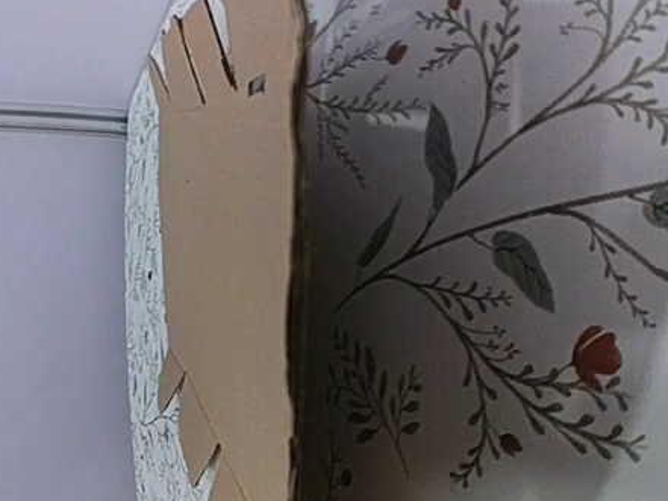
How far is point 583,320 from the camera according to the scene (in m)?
0.096

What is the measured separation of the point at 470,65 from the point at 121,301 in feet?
1.942

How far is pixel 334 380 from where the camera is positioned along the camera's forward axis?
17.5 cm

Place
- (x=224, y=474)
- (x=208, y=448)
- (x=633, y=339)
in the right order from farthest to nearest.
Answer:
(x=208, y=448) → (x=224, y=474) → (x=633, y=339)

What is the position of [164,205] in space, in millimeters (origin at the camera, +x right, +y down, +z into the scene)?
(-135, -37, 397)

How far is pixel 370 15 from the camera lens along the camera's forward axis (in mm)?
162

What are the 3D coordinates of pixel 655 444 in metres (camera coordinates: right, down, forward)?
(0.060, 0.034, 0.079)

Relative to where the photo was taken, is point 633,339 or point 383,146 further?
point 383,146

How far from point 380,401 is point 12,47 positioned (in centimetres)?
54.4

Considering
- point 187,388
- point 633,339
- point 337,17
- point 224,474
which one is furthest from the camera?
point 187,388

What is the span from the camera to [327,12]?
18.6 centimetres

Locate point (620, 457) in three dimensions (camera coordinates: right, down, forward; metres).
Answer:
(0.056, 0.039, 0.084)

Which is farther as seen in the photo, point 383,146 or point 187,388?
point 187,388

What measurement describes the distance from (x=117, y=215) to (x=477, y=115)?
0.611 m

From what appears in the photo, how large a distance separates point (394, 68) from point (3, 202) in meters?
0.606

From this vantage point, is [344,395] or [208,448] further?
[208,448]

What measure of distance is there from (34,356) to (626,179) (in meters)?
0.641

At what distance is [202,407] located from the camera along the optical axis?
11.47 inches

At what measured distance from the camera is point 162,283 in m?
0.398

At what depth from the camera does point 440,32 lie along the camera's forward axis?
0.134 meters

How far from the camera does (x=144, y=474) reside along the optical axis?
18.85 inches

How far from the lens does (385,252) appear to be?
15.3cm

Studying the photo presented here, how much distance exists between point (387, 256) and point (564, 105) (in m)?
0.071
